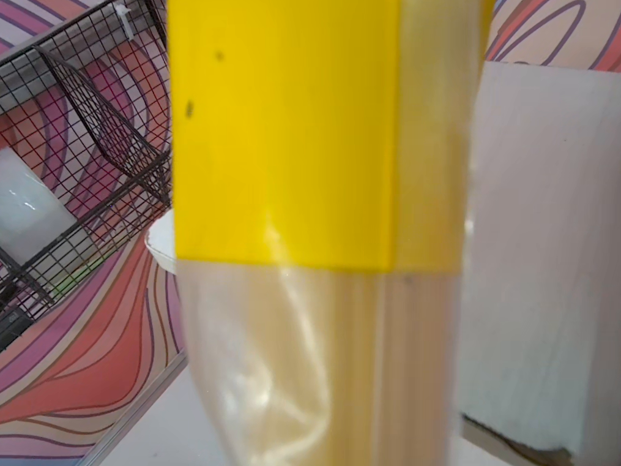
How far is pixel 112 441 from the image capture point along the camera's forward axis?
0.56 m

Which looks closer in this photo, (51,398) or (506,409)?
(506,409)

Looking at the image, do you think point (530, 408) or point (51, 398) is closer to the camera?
point (530, 408)

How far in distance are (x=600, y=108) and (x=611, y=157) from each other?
0.120ft

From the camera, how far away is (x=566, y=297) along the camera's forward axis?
0.14 m

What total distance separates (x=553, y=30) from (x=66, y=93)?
46.9 cm

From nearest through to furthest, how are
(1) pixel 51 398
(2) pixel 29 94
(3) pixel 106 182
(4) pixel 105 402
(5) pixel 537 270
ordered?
(5) pixel 537 270
(2) pixel 29 94
(3) pixel 106 182
(1) pixel 51 398
(4) pixel 105 402

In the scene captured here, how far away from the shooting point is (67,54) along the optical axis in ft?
1.26

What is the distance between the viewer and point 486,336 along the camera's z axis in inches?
5.33

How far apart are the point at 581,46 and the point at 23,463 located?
760 mm

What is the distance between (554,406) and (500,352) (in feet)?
0.07

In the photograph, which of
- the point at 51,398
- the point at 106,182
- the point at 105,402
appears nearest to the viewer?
the point at 106,182

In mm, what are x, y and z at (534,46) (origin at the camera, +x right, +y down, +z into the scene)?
(231, -180, 418)

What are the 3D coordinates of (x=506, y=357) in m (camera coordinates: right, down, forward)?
(0.063, 0.037, 0.129)

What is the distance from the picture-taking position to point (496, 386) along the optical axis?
0.407 ft

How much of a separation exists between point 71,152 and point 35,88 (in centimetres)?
6.6

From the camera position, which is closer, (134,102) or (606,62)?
(606,62)

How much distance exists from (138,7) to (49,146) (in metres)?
0.15

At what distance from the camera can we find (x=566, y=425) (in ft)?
0.37

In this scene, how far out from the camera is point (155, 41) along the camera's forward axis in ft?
1.46

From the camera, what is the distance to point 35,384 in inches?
19.43

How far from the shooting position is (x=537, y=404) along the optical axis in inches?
4.65

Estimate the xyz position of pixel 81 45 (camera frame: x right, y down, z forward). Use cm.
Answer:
(-21.2, -16.4, 39.1)
